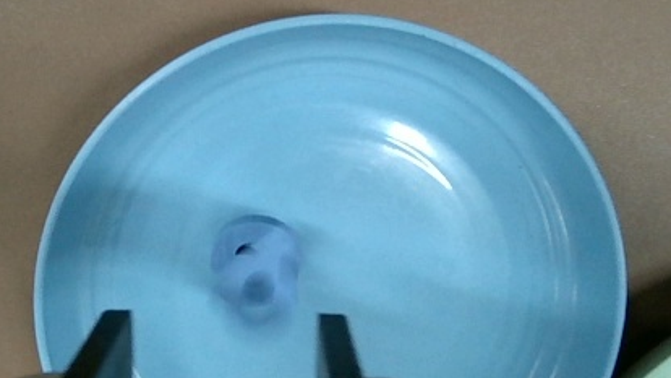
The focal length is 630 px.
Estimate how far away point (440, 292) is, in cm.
23.0
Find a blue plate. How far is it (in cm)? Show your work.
Pixel: (440, 195)
Edges: (37, 314), (608, 195)
Size in the image = sqrt((608 - 37)**2 + (314 - 195)**2) = 583 px
True size ~ 19.0 cm
Distance = focal length * true size / size in the image = 630 * 19.0 / 583 = 20.5 cm
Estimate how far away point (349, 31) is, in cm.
19.7
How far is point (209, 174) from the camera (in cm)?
22.1
